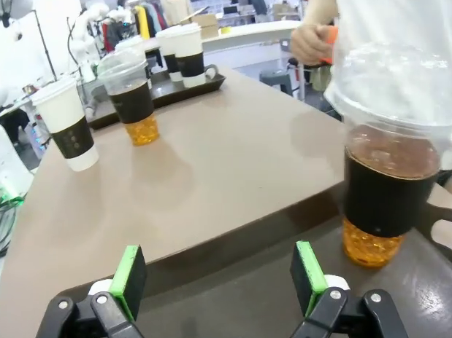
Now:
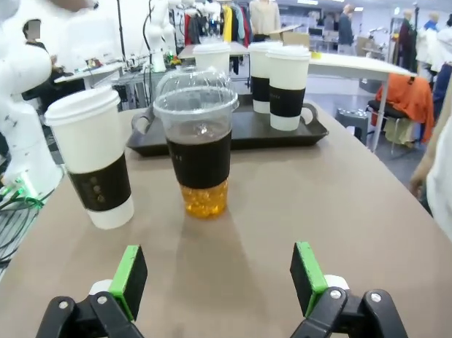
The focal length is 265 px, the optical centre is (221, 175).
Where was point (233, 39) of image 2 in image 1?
[151, 36]
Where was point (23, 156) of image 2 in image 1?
[0, 166]
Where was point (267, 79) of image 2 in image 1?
[174, 54]
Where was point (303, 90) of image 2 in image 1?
[201, 54]
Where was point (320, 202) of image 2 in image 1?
[222, 116]
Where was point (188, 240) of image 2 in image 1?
[137, 156]
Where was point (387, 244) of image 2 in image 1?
[270, 124]
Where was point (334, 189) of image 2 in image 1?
[231, 108]
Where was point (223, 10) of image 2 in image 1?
[136, 11]
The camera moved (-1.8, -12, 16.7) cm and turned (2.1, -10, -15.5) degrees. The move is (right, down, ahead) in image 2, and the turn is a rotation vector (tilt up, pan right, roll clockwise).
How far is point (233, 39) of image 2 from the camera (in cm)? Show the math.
Match in image 1: (151, 36)
Lens distortion: too large to triangulate
Depth by eye ≈ 351.3 cm
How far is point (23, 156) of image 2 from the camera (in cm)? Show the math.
Match in image 1: (0, 166)
Lens distortion: too large to triangulate
Depth by eye ≈ 55.2 cm
